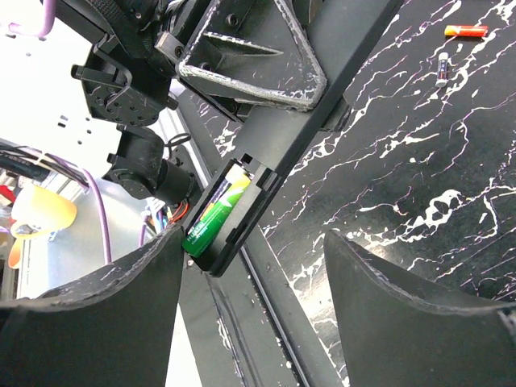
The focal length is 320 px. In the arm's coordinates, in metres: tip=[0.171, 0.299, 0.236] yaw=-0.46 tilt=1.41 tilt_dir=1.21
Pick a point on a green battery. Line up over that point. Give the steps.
Green battery: pixel (206, 227)
Where the gripper would land: (257, 238)
Offset right in the image ~ -0.014 m
Offset up in the image ~ 0.001 m
Image right, in the arm's axes = (cos(yaw), sin(yaw)) = (cos(-0.46), sin(-0.46)) = (0.896, -0.444)
Image up, in the arm's axes = (-sin(yaw), cos(yaw)) = (0.444, 0.896)
Move = offset right * image right + offset up * image up = -0.014 * (0.896, -0.444) + 0.001 * (0.444, 0.896) = (-0.012, 0.007) m
New position = tip + move = (0.171, 0.299) + (-0.012, 0.007) = (0.159, 0.306) m
Distance to move = sqrt((-0.012)**2 + 0.007**2) = 0.014 m
Lined up before the move (within 0.02 m)? 0.014 < 0.02, so yes
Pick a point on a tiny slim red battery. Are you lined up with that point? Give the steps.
Tiny slim red battery: pixel (477, 31)
Where the gripper would land: (257, 238)
Offset right in the image ~ 0.167 m
Offset up in the image ~ 0.277 m
Image right, in the arm's axes = (cos(yaw), sin(yaw)) = (cos(-0.46), sin(-0.46)) = (0.896, -0.444)
Image up, in the arm's axes = (-sin(yaw), cos(yaw)) = (0.444, 0.896)
Move = offset right * image right + offset up * image up = 0.167 * (0.896, -0.444) + 0.277 * (0.444, 0.896) = (0.273, 0.174) m
New position = tip + move = (0.171, 0.299) + (0.273, 0.174) = (0.444, 0.473) m
Distance to move = sqrt(0.273**2 + 0.174**2) = 0.324 m
Lined up (within 0.02 m)? 0.324 >= 0.02, so no
